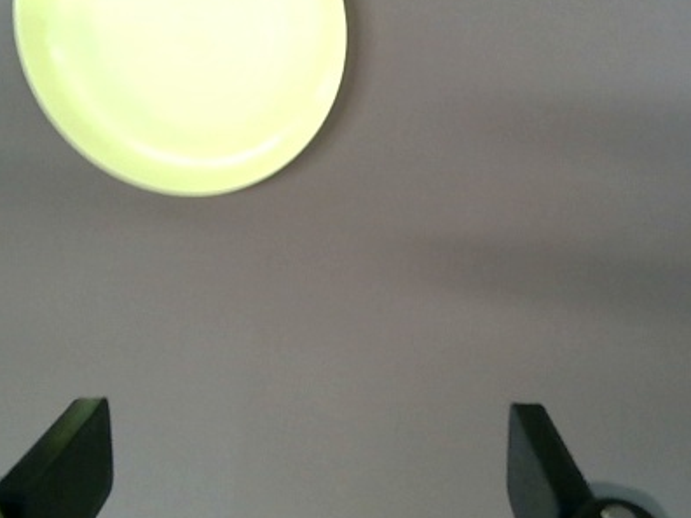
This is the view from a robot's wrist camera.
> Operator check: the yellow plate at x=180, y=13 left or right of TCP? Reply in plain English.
I'm going with left.
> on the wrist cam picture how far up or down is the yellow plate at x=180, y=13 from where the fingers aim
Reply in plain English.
Looks like 12.3 cm up.
